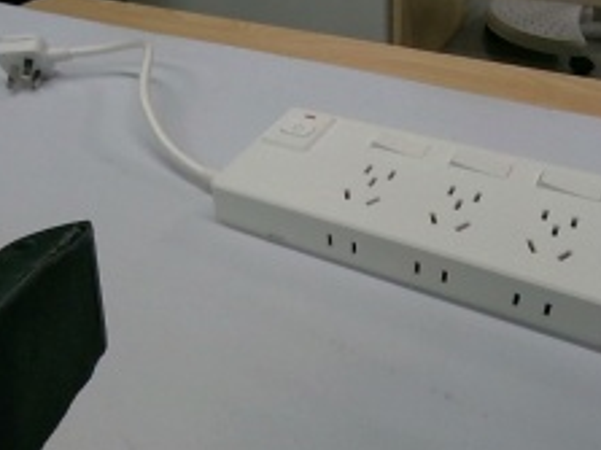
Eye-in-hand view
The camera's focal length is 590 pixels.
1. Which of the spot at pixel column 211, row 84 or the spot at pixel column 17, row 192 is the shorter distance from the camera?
spot at pixel column 17, row 192
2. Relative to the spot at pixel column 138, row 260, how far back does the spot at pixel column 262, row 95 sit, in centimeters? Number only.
12.5
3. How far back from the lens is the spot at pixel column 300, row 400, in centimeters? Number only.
22.7
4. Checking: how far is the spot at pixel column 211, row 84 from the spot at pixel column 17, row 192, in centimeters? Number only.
15.9
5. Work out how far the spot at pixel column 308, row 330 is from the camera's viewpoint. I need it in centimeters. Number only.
25.3
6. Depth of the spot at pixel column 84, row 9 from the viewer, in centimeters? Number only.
65.4
